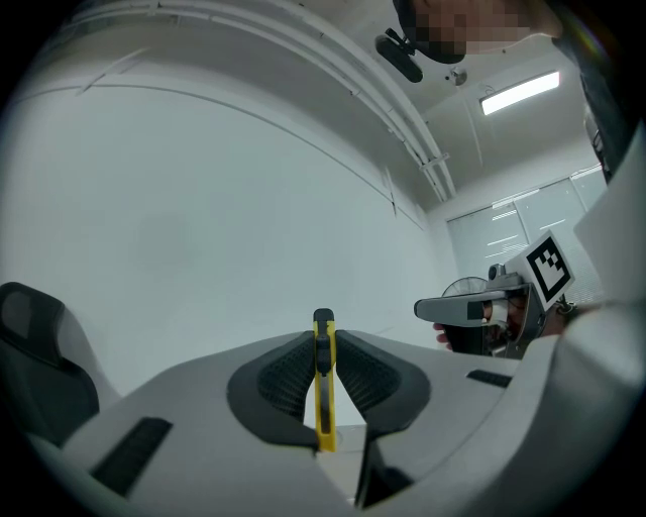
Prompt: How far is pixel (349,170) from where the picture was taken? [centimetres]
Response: 101.3

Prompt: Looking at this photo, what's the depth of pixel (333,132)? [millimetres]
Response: 1085

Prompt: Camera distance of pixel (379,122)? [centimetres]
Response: 148.3

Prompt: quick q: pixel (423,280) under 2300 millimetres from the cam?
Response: Yes.

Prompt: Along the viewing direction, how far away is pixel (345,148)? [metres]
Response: 1.116

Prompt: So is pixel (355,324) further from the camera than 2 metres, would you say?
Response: No.

